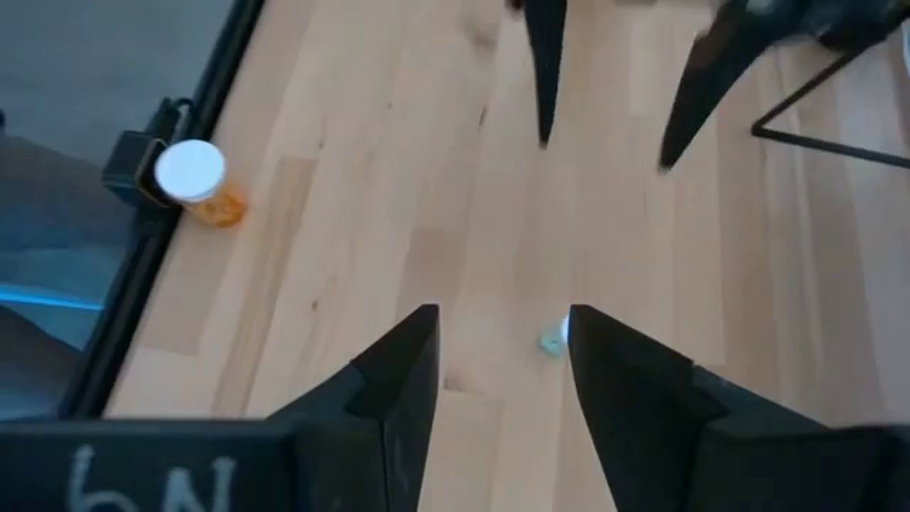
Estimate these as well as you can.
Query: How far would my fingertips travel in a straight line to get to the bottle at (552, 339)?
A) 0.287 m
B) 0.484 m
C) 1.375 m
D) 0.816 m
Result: A)
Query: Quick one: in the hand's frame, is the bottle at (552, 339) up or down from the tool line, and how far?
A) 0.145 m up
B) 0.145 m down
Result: B)
